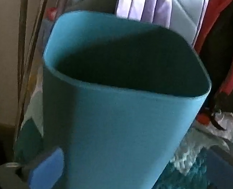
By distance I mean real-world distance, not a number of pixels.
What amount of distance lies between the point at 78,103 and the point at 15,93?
2.184 feet

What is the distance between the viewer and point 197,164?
2.028 feet

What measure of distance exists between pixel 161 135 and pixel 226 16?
463 millimetres

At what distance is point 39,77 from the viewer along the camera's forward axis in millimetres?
742

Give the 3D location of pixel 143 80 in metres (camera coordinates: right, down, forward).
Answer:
(0.055, -0.029, 0.538)

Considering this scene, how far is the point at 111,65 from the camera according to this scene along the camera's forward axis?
1.722ft

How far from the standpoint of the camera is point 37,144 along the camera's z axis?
0.568 m

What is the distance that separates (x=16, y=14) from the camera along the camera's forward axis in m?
0.724

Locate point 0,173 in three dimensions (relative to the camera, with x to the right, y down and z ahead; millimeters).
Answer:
(-45, 30, 94)

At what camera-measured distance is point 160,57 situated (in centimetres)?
49.8

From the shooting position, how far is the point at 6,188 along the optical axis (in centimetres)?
8.2

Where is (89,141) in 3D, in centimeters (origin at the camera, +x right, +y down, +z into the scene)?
(-3.6, 6.1, 34.7)

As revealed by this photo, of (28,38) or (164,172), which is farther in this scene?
(28,38)

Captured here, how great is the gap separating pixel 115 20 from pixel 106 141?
0.235 meters

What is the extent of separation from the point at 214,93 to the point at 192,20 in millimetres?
263

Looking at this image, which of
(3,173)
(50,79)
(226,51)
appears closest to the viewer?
(3,173)

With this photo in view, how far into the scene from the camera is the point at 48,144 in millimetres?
397

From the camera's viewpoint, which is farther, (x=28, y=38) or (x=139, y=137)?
(x=28, y=38)

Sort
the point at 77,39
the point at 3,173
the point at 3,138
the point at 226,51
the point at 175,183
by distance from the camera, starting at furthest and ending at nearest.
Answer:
the point at 3,138
the point at 226,51
the point at 175,183
the point at 77,39
the point at 3,173

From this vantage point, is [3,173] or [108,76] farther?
[108,76]

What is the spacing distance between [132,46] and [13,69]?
49.6 cm

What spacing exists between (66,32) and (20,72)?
0.356 m

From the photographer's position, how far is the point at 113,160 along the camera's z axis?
37.6 cm
